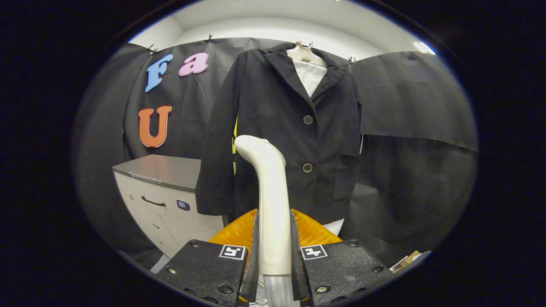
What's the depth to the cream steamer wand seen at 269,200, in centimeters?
12.0 centimeters, roughly.
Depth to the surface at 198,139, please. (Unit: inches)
It's about 28.0 inches away.
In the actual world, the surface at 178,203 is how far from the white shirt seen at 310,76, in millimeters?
That's roughly 579 millimeters.
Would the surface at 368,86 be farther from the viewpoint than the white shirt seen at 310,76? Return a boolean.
true
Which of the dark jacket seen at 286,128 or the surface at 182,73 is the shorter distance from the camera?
The dark jacket seen at 286,128 is closest.
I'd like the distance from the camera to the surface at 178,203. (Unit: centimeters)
I'd estimate 30.1 centimeters.
